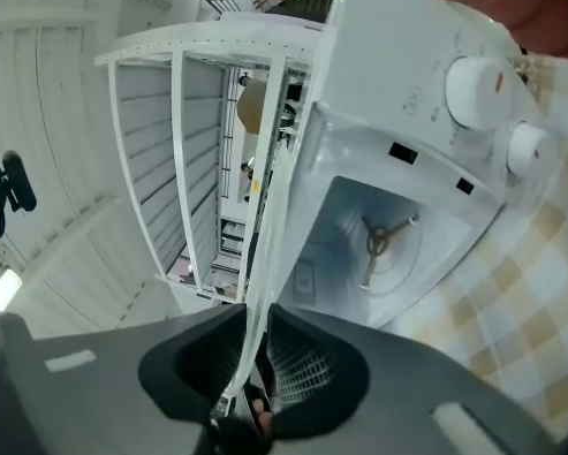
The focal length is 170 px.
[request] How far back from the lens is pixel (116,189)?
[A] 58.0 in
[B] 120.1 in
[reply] A
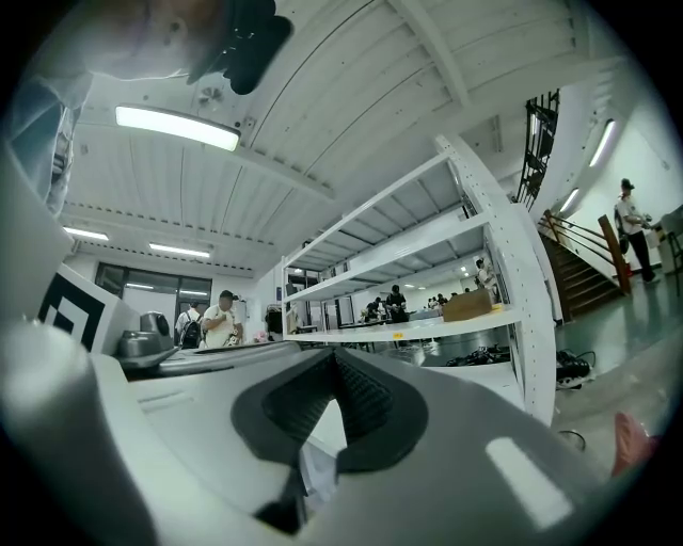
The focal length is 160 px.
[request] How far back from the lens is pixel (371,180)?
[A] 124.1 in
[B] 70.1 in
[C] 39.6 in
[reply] B
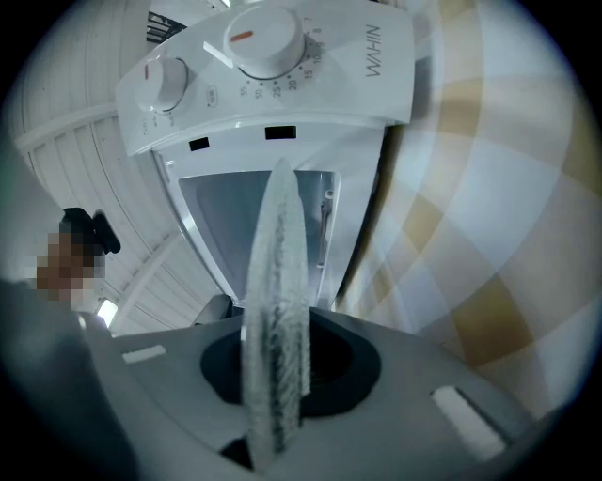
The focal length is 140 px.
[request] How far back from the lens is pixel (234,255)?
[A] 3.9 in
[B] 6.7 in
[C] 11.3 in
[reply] C
